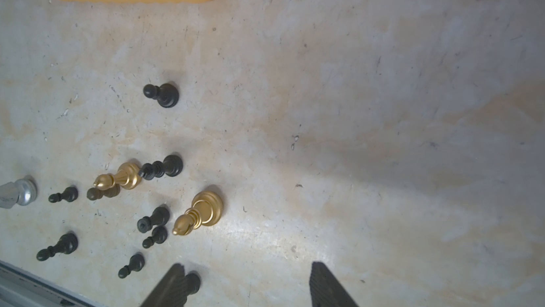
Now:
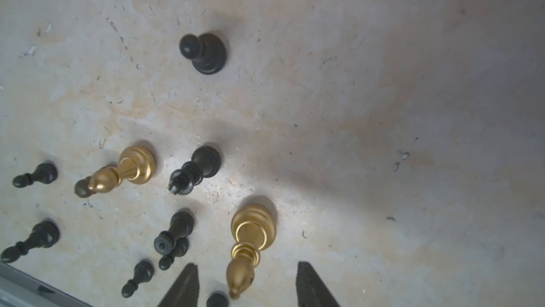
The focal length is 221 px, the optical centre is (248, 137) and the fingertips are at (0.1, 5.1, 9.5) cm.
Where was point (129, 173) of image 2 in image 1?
[121, 179]
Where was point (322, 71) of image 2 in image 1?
[235, 94]
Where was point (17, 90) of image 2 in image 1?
[55, 139]
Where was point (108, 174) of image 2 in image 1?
[106, 176]
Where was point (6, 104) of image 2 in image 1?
[48, 149]
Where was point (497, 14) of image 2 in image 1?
[324, 43]
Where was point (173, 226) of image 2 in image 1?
[153, 215]
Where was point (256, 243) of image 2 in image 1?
[202, 211]
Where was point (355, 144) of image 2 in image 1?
[263, 136]
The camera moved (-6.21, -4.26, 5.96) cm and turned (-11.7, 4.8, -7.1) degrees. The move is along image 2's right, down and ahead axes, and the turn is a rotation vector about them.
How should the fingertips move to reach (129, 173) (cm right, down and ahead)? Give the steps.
Same point in image 1: (121, 179)
Lens distortion: small
Corrected for the turn = (121, 179) rotated by (11.7, -4.8, 7.1) degrees = (95, 117)
Disparity in y = 117 − 173 = -56 px
Pixels from centre = 117 − 137 = -20 px
Depth = (focal length × move down − pixels from centre × move ahead) ÷ disparity = (221 × (-4.26) − (-20) × 5.96) ÷ (-56) = (-941.46 − (-119.2)) ÷ (-56) = -822.26 ÷ (-56) = 14.7 cm
Right of the camera ≈ -7.9 cm
Down from the camera ≈ 2.2 cm
From the fingertips = (right, down, depth) − fingertips = (-7.9, 2.2, 14.7) − (0.1, 5.1, 9.5) = (-8.0, -2.9, 5.2) cm
Between the fingers? no
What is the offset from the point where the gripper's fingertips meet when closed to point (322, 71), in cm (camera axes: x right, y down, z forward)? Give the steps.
Same point in image 1: (235, 94)
Lens distortion: small
Corrected for the turn = (235, 94) rotated by (11.7, -4.8, 7.1) degrees = (224, 41)
Disparity in x = 224 − 322 = -98 px
Pixels from centre = 224 − 248 = -24 px
Depth = (focal length × move right − pixels from centre × move ahead) ÷ disparity = (221 × (-6.21) − (-24) × 5.96) ÷ (-98) = (-1372.41 − (-143.04)) ÷ (-98) = -1229.37 ÷ (-98) = 12.5 cm
Right of the camera ≈ 4.2 cm
Down from the camera ≈ -3.5 cm
From the fingertips = (right, down, depth) − fingertips = (4.2, -3.5, 12.5) − (0.1, 5.1, 9.5) = (4.1, -8.6, 3.0) cm
Between the fingers? no
